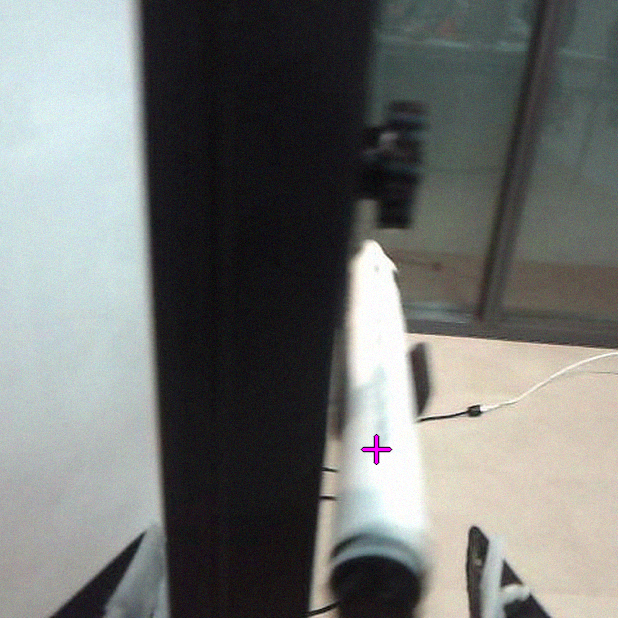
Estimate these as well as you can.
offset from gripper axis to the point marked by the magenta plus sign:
Right 0.010 m / up 0.007 m
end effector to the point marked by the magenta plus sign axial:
0.012 m
